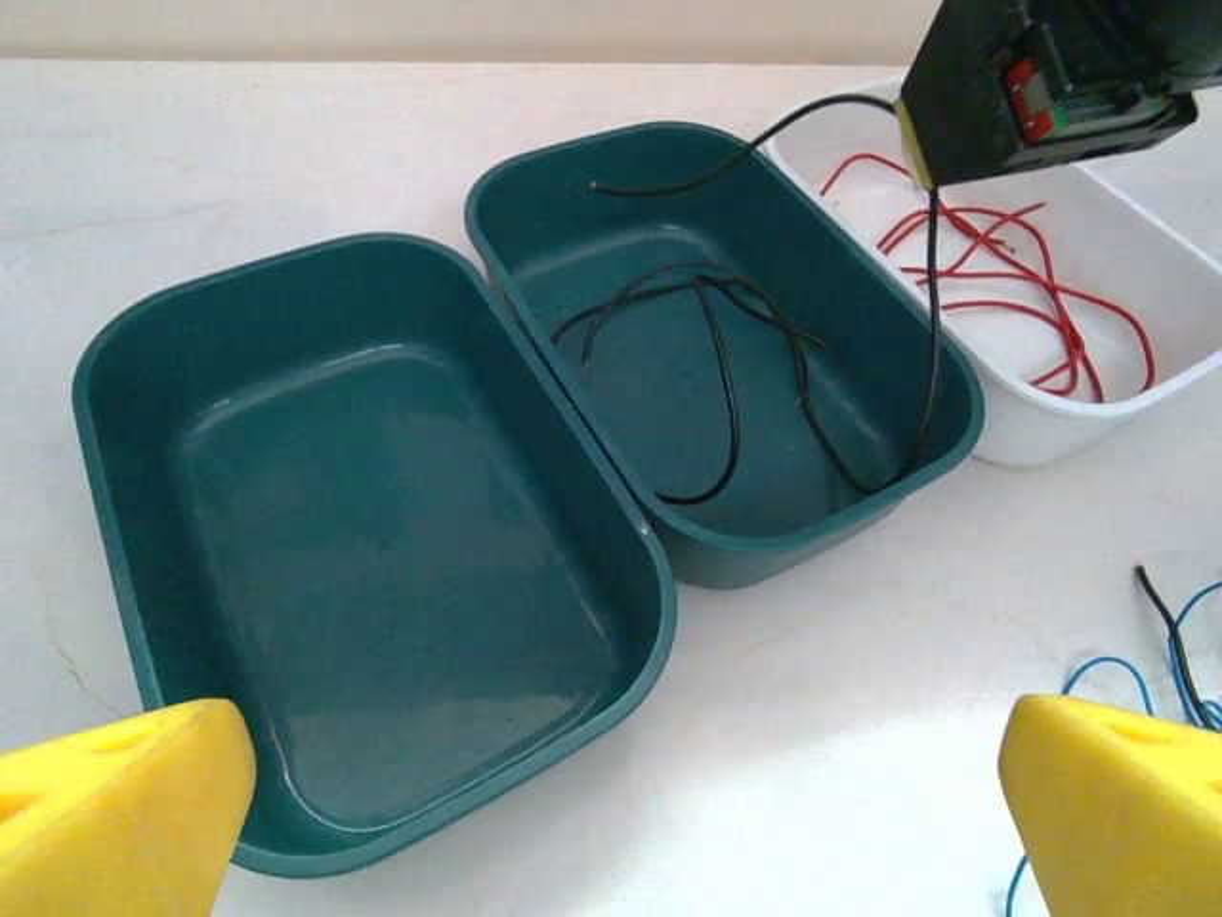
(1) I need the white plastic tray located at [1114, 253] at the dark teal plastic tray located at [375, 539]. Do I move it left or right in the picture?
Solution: Left.
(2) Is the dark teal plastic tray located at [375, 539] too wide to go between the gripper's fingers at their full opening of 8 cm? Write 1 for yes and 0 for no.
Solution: 1
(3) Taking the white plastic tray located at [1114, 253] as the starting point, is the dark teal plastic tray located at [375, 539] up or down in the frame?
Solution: Down.
